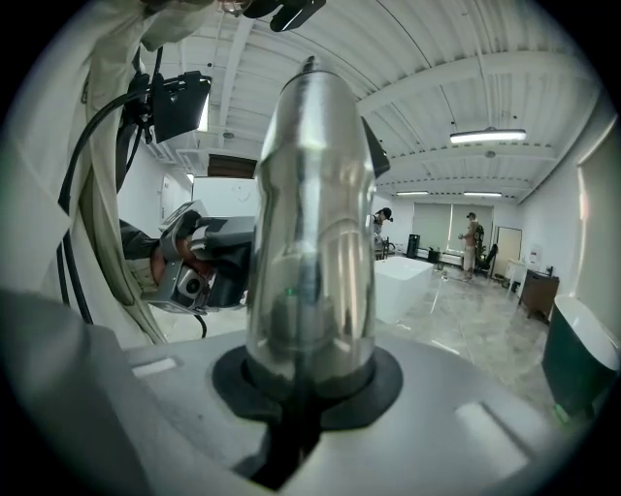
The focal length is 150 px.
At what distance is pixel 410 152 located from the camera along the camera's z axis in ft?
8.093

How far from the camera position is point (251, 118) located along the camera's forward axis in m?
1.923

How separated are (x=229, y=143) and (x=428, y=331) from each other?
15.031ft

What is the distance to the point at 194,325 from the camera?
1082 mm

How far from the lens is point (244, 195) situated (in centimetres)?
195.9

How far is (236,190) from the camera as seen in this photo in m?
1.907

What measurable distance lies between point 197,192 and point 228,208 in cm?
53.7

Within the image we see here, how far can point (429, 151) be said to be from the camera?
2189 mm

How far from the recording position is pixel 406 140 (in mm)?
2117

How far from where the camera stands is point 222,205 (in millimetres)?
1871

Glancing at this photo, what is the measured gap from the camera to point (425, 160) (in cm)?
246.9

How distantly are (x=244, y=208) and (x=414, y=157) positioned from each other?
3.634m

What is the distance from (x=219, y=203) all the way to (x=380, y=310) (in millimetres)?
2518

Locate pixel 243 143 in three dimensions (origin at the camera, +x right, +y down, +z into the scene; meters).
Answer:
(-1.520, -2.299, 2.659)

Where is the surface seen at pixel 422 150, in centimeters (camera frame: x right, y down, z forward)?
(228.0, -200.7, 225.8)

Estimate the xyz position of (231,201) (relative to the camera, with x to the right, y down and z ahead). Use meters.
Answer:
(-1.161, -0.662, 1.908)
